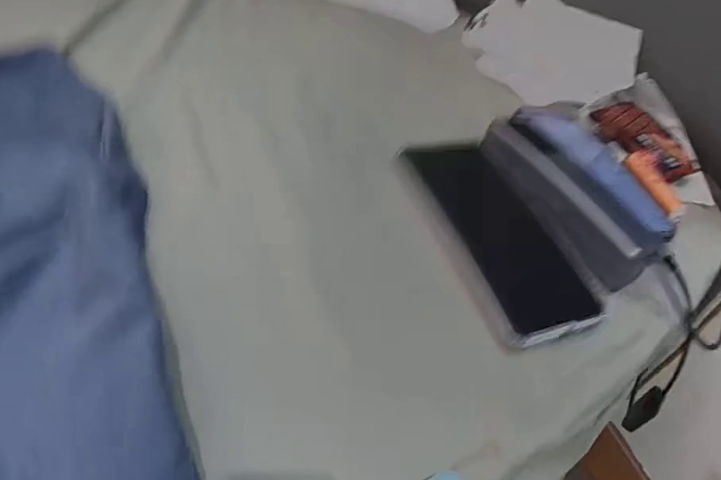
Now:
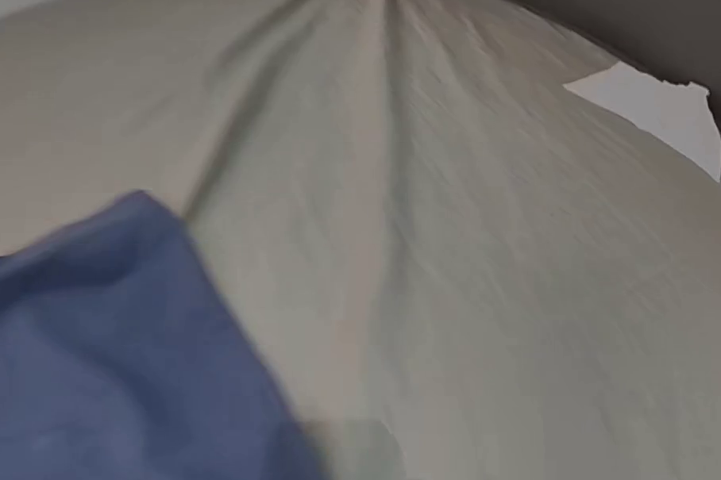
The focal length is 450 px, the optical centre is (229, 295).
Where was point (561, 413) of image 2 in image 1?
[238, 81]
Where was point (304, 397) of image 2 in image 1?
[109, 84]
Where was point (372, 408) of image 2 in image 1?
[139, 84]
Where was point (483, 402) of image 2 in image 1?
[194, 79]
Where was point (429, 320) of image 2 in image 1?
[177, 61]
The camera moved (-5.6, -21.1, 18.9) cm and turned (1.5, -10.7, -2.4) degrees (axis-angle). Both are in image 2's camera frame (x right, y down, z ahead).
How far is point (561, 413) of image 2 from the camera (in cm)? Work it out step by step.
Match in image 1: (238, 81)
Lens distortion: too large to triangulate
Estimated depth ~ 14.6 cm
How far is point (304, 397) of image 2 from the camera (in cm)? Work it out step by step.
Match in image 1: (109, 84)
Lens distortion: too large to triangulate
Estimated depth ~ 17.2 cm
